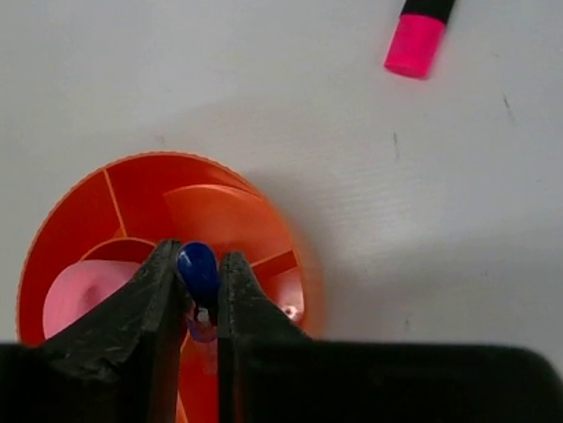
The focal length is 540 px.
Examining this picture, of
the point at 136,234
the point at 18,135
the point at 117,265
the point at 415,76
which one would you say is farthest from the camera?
the point at 18,135

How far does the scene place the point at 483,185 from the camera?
31.7 centimetres

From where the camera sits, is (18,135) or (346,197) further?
(18,135)

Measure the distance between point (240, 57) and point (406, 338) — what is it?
205mm

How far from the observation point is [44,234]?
26.5 cm

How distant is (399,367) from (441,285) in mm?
293

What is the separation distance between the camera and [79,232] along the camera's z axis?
27.7 cm

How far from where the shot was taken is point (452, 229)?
0.32 metres

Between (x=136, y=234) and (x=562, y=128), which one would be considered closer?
(x=136, y=234)

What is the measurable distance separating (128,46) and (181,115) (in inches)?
2.76

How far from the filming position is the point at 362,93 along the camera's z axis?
0.34 meters

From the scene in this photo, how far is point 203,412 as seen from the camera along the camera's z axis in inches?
9.75

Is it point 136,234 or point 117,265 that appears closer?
point 117,265

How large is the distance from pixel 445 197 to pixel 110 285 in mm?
204

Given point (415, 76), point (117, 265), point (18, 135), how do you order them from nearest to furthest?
point (117, 265) < point (415, 76) < point (18, 135)

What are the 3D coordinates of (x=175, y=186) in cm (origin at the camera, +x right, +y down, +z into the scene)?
(-6.4, -1.5, 32.1)

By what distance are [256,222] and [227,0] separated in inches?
6.25

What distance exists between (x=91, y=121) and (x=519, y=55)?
27.9cm

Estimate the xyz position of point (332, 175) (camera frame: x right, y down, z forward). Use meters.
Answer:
(0.030, -0.022, 0.335)

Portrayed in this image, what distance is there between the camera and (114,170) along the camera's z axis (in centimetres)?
26.1

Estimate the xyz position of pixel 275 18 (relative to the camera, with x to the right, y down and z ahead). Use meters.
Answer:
(-0.004, -0.128, 0.357)

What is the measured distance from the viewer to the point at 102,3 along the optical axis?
0.39 metres

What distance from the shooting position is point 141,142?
1.198 ft
